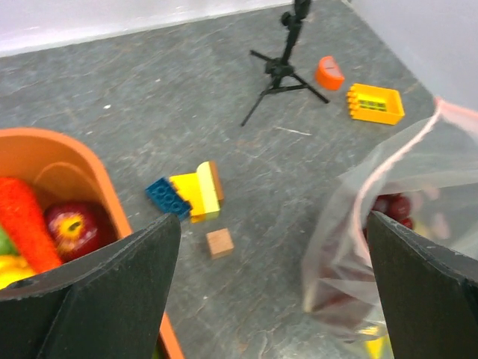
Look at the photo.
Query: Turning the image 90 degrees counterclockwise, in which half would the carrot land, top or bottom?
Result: Bottom
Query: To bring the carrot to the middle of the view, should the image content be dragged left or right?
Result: Right
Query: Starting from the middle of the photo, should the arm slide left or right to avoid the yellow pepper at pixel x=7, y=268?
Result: Right
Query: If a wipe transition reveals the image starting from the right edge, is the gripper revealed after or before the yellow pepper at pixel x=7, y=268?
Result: Before
